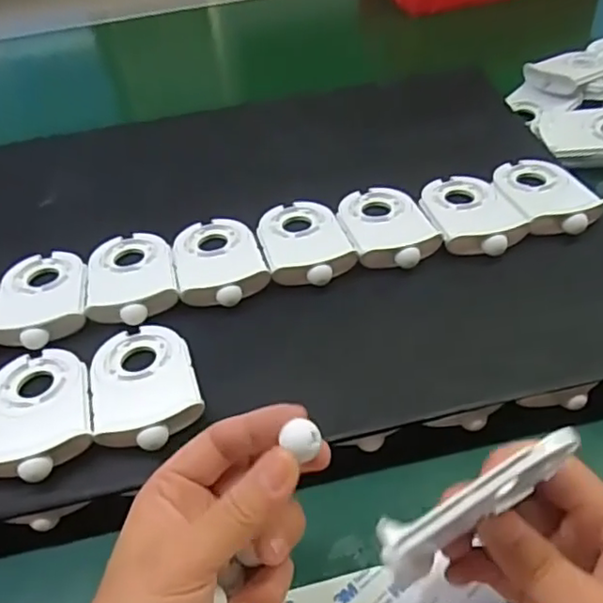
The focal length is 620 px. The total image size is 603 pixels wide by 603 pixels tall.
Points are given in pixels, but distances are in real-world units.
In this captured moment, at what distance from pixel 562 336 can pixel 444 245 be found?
0.10 meters

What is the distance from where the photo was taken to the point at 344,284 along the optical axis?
1.360 ft

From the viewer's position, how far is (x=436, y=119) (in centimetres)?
54.8

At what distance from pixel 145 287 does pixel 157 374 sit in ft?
0.24

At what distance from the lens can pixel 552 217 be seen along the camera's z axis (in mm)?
431

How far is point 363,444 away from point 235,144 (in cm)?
30.4

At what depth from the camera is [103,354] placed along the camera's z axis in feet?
1.23

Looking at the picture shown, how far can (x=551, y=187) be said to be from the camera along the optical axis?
1.488ft

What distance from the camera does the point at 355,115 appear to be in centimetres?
54.4

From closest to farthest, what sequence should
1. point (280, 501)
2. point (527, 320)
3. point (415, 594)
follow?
point (280, 501) → point (415, 594) → point (527, 320)

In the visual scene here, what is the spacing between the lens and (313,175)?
20.41 inches

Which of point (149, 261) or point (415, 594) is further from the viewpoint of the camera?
point (149, 261)

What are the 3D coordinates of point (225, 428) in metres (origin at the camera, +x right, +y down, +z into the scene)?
(-0.032, 0.054, 0.264)

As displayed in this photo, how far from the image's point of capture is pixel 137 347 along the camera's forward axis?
379 mm

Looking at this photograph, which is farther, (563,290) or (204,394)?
(563,290)

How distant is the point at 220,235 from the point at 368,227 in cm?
10.6

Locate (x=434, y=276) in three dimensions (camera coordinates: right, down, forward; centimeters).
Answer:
(8.9, -1.7, 41.5)

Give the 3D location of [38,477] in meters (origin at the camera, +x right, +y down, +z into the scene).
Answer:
(-0.135, 0.090, 0.319)

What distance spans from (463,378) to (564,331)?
0.07 metres

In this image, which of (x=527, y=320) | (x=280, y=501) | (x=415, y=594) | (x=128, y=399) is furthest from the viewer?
(x=527, y=320)

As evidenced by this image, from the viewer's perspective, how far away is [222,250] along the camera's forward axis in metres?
0.43

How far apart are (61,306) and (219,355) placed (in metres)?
0.11

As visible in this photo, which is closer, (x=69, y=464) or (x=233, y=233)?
(x=69, y=464)
